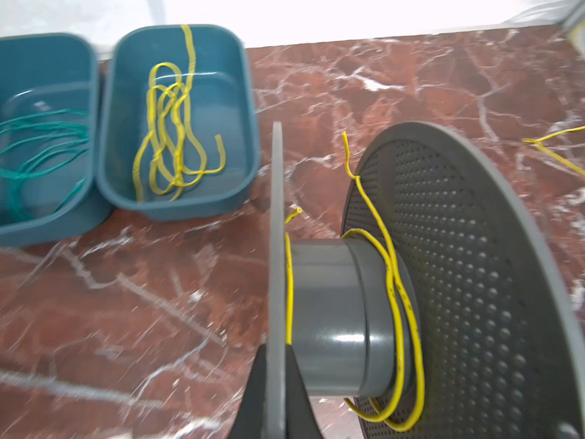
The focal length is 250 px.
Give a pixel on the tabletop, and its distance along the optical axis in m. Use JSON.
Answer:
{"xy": [79, 323], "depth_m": 0.244}

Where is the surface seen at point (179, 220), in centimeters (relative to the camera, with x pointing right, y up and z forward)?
(-14.0, -0.1, 29.5)

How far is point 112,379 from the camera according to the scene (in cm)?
23.2

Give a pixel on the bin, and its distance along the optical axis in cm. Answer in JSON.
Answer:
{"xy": [248, 113], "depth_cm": 30.2}

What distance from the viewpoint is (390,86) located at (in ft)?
1.36

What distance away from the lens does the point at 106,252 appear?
271 mm

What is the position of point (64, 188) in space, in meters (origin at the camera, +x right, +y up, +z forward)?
(-0.282, 0.036, 0.285)

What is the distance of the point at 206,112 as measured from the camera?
34.4 cm

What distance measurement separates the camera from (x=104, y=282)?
26.0 centimetres

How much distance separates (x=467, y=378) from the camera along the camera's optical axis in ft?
0.27

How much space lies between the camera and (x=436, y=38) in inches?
18.46

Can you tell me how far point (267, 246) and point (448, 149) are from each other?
233mm

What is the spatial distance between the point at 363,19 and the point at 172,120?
386 mm

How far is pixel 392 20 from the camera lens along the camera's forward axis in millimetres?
476

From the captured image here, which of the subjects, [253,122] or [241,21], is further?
[241,21]

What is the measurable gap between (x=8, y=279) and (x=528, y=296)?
16.25 inches

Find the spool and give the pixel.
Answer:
(325,315)

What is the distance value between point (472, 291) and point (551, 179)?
451mm

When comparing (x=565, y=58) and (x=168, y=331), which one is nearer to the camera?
(x=168, y=331)

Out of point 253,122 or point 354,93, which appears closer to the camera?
point 253,122
